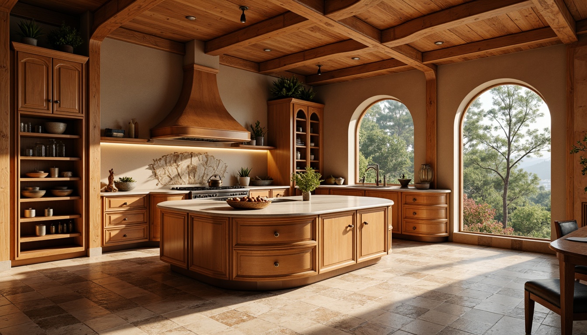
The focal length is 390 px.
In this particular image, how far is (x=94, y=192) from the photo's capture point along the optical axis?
17.5 feet

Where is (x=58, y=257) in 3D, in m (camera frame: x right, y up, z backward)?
(-3.08, -1.18, -5.12)

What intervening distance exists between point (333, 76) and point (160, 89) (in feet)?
11.6

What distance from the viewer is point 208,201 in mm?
4688

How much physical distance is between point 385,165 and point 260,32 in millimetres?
7345

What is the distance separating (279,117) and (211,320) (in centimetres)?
543

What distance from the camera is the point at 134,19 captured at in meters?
5.42

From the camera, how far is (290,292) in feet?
12.5

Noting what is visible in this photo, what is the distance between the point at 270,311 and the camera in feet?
10.7

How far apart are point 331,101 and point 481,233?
13.3ft

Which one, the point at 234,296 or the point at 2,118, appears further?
the point at 2,118

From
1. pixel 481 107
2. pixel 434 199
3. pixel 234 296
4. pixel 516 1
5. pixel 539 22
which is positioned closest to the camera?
pixel 234 296

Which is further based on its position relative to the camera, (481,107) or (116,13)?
(481,107)

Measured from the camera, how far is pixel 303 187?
477 cm

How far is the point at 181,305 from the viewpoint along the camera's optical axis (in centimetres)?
338

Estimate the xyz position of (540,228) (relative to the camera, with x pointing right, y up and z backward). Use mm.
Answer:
(5252, -1303, -8289)

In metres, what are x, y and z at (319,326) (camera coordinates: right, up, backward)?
(0.20, -1.20, -2.94)

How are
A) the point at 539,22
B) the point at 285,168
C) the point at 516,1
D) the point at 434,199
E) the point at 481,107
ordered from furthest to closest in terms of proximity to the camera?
the point at 481,107 → the point at 285,168 → the point at 434,199 → the point at 539,22 → the point at 516,1

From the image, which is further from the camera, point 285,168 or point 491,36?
point 285,168

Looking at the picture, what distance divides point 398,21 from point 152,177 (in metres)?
4.43

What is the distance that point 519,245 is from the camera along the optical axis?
597 cm

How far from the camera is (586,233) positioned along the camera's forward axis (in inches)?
123

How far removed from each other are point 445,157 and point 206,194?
4201mm
